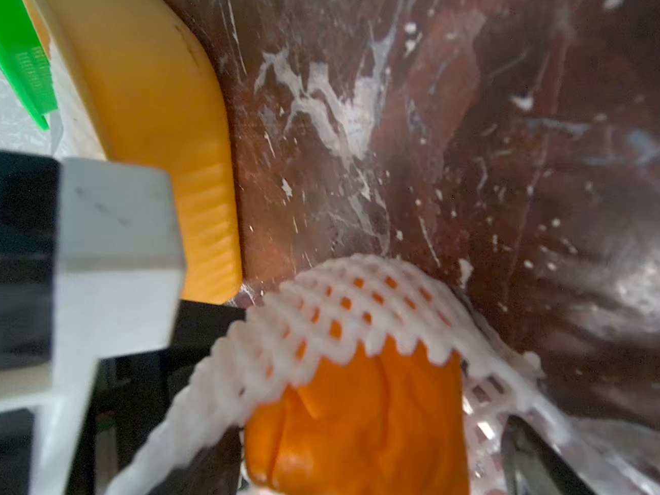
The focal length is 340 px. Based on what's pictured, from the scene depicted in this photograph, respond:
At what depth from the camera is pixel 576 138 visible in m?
0.06

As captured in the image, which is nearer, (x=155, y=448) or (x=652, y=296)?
(x=652, y=296)

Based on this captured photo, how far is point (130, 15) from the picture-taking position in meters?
0.18

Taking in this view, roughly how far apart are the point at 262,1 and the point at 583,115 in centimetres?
12.5

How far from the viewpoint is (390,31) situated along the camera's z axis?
0.09 m

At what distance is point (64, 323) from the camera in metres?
0.07

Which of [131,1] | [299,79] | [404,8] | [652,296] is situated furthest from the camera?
[131,1]

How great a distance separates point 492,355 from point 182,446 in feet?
0.28

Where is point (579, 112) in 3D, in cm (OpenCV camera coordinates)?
(4.9, -2.5, 6.2)

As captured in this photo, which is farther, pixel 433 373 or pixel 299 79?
pixel 299 79

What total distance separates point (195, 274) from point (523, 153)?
233 mm

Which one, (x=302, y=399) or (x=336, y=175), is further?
(x=336, y=175)

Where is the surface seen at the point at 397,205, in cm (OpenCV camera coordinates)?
(2.4, -1.4, 11.6)

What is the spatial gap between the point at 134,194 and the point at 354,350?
0.201 feet

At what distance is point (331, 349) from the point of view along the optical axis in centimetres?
9.1

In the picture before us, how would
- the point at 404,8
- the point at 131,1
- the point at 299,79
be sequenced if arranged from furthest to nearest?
the point at 131,1 > the point at 299,79 > the point at 404,8

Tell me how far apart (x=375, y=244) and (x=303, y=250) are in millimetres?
67

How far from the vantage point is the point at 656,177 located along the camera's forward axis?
5.6 cm

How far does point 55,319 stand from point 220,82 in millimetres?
165

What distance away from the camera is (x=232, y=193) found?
23.9cm

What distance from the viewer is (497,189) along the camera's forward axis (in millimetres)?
83

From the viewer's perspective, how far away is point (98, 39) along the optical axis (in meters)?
0.16

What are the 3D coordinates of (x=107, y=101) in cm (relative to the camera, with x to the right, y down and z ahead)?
(-9.6, -6.0, 15.9)
